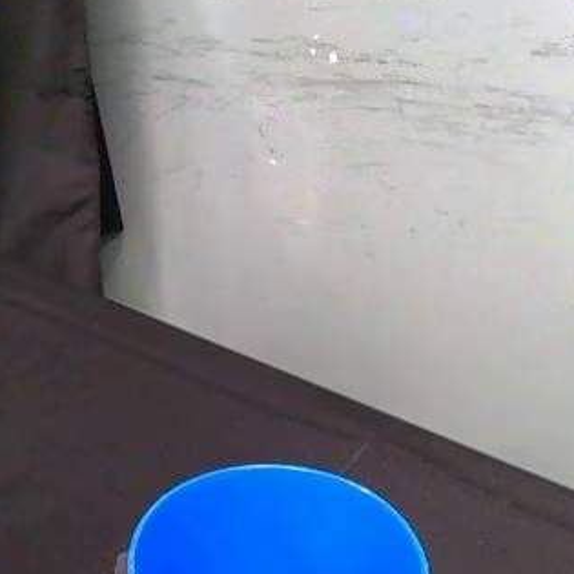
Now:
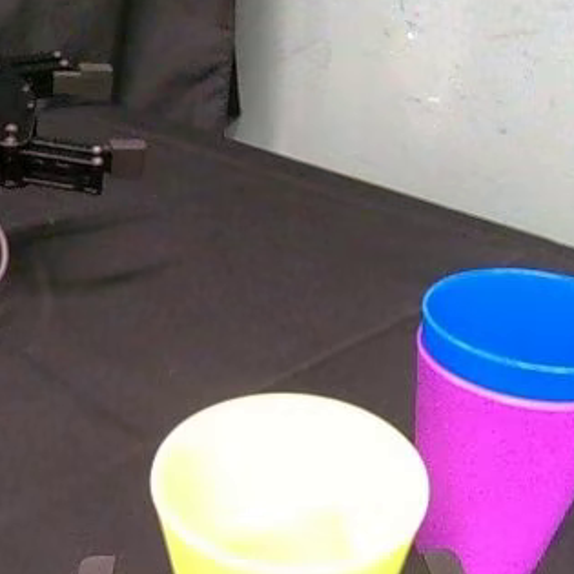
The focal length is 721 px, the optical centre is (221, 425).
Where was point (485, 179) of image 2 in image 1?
[361, 299]
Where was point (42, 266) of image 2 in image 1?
out of view
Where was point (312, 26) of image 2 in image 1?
[180, 149]
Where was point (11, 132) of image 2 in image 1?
out of view
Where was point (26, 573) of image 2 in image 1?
out of view
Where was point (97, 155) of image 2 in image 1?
out of view
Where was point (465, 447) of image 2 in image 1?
out of view
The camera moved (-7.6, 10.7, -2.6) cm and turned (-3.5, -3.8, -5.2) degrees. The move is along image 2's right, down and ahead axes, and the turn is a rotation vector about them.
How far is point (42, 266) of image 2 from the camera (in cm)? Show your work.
In image 1: out of view, so can't triangulate
Depth by eye ≈ 46.5 cm
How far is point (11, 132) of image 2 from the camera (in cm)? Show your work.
In image 1: out of view, so can't triangulate
Depth by eye ≈ 35.0 cm
